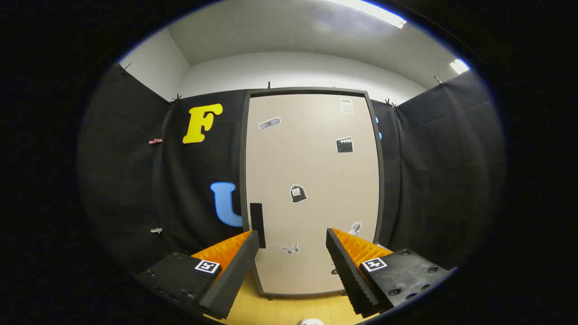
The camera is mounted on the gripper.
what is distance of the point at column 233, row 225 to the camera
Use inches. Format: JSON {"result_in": 30}
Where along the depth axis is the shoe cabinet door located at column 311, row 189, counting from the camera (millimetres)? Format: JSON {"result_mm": 355}
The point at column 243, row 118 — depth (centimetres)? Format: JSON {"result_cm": 38}
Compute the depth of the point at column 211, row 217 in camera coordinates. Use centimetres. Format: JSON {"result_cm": 78}
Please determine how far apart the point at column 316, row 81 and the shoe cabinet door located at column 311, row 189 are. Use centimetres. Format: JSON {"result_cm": 109}
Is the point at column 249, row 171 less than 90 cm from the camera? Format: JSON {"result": true}
